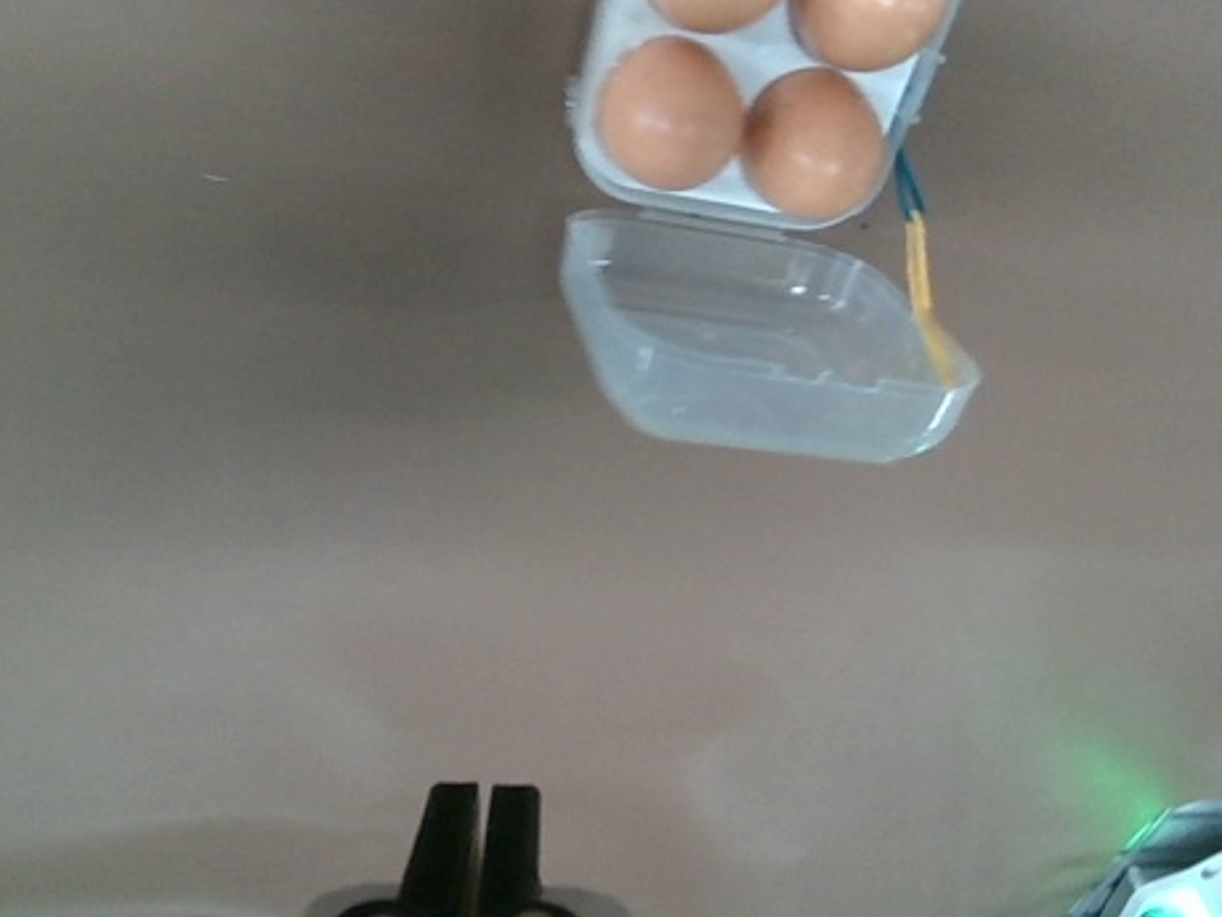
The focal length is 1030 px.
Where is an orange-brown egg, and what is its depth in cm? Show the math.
Position in the image: (816, 139)
Opposite edges: (767, 87), (857, 206)
Span in pixels = √((857 − 767)² + (206 − 87)²) = 149 px
True span ≈ 4.4 cm
Distance from the camera = focal length × true span ÷ span in pixels = 1030 × 4.4 ÷ 149 = 30.4 cm
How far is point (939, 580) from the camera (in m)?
0.50
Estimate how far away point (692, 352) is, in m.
0.28
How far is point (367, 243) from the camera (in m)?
0.35
